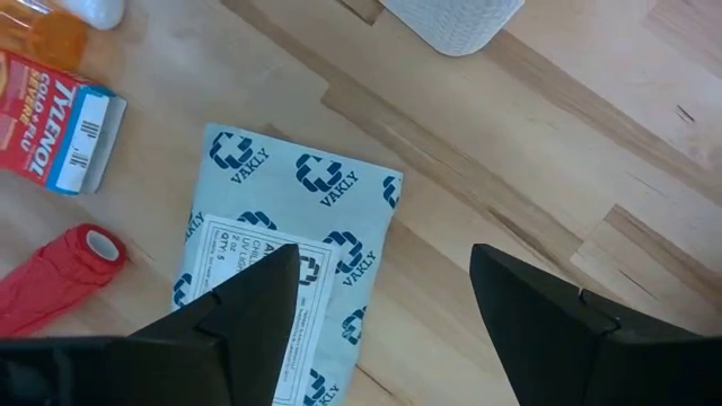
Find: distance between gripper tips and the box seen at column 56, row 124. 25.7 cm
To aim at the red tube, where should the TCP go, across and up or down? Left by 20.4 cm, then down by 7.0 cm
The pack is on the left or the right of the end effector? Left
